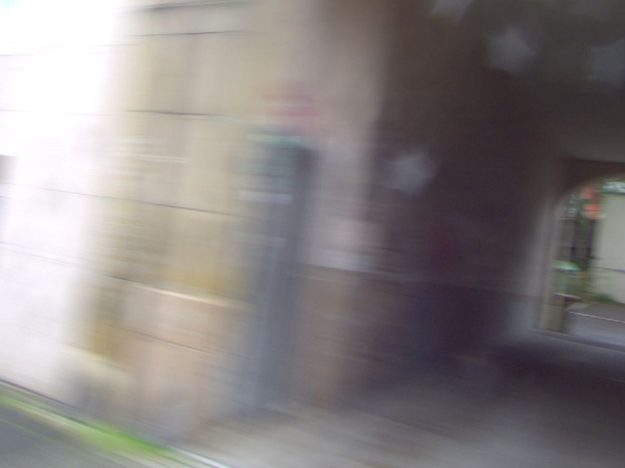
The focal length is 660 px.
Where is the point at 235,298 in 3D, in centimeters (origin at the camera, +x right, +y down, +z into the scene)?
(-56, 45, 474)

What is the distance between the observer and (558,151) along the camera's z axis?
1450cm

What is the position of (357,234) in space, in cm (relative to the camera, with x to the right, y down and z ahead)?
(37, 0, 568)

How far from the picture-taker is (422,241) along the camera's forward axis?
25.3 feet

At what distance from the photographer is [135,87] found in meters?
4.72

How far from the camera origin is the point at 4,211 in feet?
18.3

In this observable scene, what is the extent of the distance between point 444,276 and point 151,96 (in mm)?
5044

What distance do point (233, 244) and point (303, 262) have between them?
3.17ft

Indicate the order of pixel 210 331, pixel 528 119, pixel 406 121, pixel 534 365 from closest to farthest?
pixel 210 331
pixel 406 121
pixel 534 365
pixel 528 119

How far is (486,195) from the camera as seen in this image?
9890mm

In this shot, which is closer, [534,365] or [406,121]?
[406,121]

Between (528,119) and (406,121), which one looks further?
(528,119)

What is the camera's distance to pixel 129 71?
475 cm

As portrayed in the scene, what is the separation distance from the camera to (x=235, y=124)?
4389 mm

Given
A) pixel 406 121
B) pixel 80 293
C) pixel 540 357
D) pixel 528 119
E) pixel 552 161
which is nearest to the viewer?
pixel 80 293

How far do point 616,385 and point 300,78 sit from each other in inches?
266

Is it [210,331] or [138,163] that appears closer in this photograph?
[210,331]

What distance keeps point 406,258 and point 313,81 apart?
261cm

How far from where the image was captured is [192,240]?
4.37m

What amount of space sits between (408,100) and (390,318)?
2200 mm

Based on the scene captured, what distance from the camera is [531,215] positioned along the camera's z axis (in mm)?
12871

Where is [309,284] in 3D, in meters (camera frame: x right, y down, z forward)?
(-0.03, 0.40, 5.41)

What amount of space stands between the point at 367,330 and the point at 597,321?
16529 mm
